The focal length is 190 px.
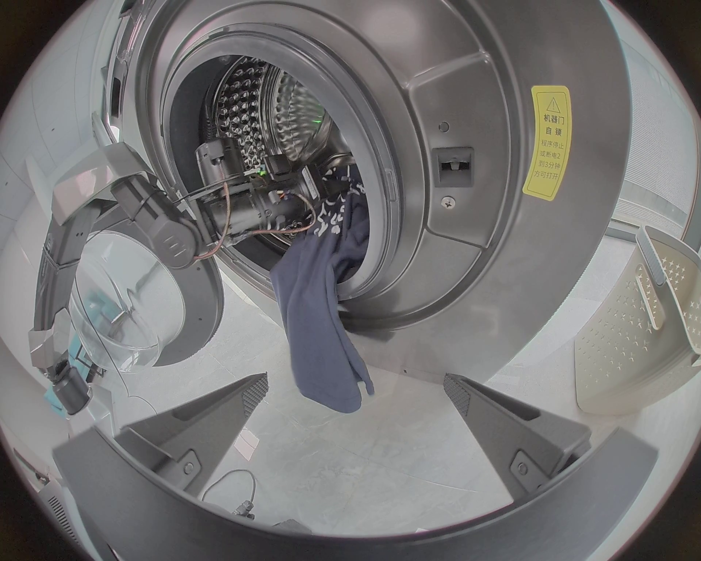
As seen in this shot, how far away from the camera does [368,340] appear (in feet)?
1.05

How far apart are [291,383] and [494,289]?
0.57m

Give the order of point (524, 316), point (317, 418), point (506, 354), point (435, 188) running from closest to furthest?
point (435, 188) → point (524, 316) → point (506, 354) → point (317, 418)

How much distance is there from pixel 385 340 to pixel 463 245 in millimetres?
212

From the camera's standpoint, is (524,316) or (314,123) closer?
(524,316)

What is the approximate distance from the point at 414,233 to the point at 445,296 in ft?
0.22

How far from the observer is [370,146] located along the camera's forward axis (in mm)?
92

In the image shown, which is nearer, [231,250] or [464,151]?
[464,151]

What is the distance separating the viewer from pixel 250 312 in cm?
80.3

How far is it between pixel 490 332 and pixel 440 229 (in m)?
0.13

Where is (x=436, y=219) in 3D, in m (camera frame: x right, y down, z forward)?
(0.054, -0.038, 0.111)

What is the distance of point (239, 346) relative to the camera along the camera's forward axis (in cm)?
68.1

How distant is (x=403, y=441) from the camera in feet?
1.09

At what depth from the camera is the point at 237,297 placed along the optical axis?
0.92 meters

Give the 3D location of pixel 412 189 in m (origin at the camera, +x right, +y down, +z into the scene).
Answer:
(0.036, -0.053, 0.103)

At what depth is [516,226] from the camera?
0.08 meters

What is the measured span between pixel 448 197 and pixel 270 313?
0.53 metres

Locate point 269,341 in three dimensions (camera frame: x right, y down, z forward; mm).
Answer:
(-307, 233, 652)

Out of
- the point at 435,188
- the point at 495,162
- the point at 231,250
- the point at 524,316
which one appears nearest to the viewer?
the point at 495,162

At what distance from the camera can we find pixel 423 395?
1.278 ft

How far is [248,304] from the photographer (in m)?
0.85

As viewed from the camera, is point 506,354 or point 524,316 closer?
point 524,316

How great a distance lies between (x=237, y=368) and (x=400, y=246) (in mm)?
750
